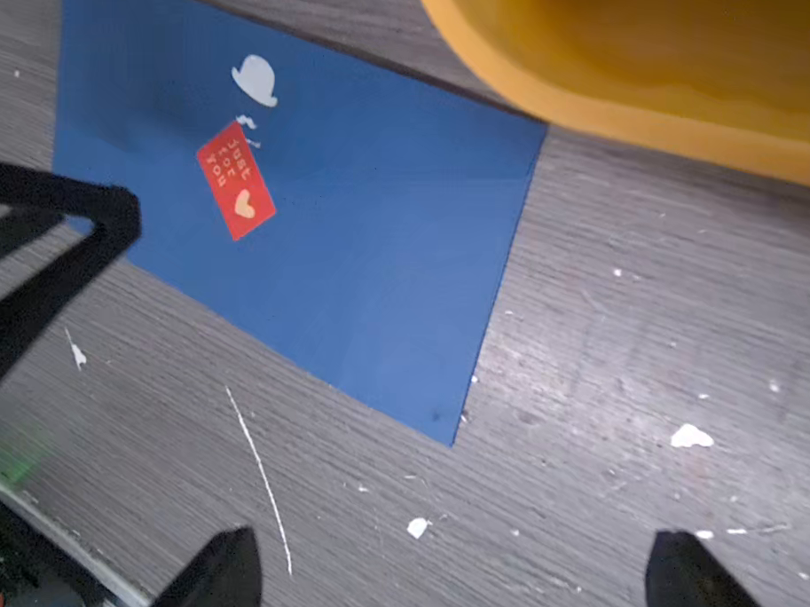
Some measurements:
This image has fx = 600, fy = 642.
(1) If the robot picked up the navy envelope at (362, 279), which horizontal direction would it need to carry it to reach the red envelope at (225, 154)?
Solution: left
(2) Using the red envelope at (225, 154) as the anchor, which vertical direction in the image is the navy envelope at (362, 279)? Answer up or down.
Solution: down
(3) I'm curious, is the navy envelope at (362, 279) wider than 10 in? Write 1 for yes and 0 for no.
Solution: 0
